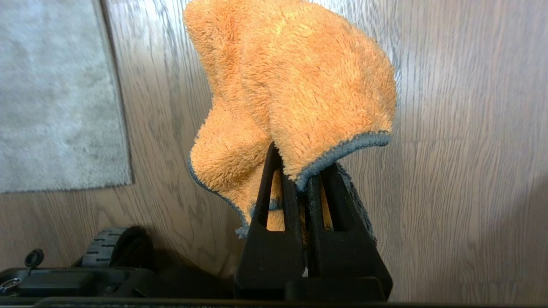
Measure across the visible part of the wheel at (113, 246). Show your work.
True span ≈ 12.6 cm
Edge pixels: (88, 246), (153, 247)
Apparent span = sqrt((153 - 88)^2 + (247 - 246)^2) = 65 px
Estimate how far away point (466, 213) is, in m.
0.55
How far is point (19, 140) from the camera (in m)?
0.55
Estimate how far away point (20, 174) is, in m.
0.56
